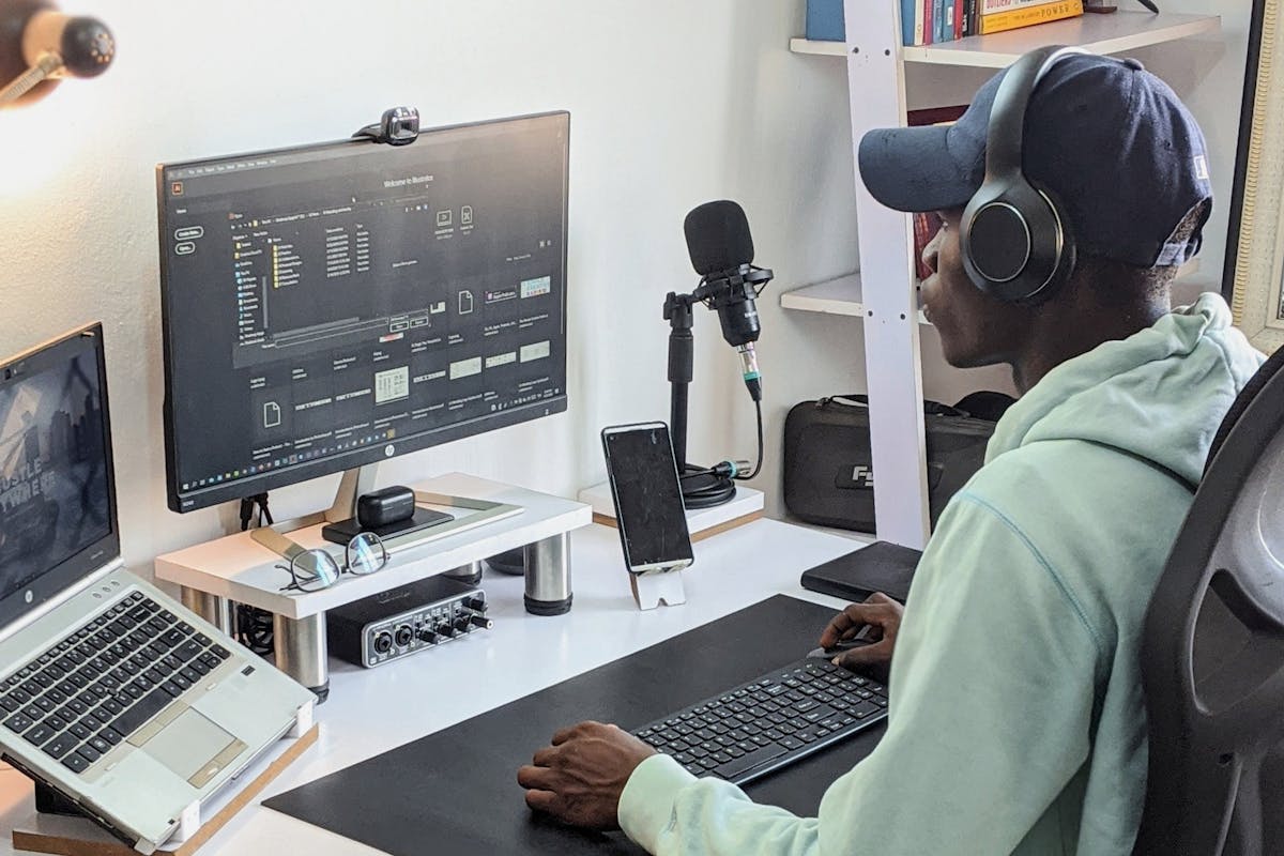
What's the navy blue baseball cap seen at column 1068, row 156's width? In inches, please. About 5.8 inches.
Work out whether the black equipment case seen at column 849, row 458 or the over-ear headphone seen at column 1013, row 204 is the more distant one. The black equipment case.
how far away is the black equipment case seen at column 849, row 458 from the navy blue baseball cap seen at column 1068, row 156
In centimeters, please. About 143.4 centimeters.
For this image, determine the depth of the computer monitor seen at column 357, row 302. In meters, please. About 2.512 meters.
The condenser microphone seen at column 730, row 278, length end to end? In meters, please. About 0.228 meters.
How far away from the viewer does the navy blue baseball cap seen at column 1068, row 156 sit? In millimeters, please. About 1935 millimeters.
